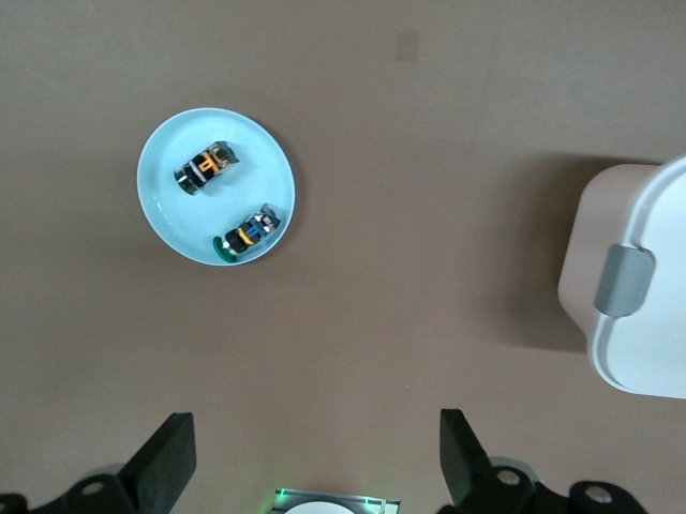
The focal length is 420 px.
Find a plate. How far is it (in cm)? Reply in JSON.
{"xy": [187, 220], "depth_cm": 51.6}
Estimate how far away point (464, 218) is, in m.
0.511
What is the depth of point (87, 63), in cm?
46.3
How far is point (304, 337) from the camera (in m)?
0.567
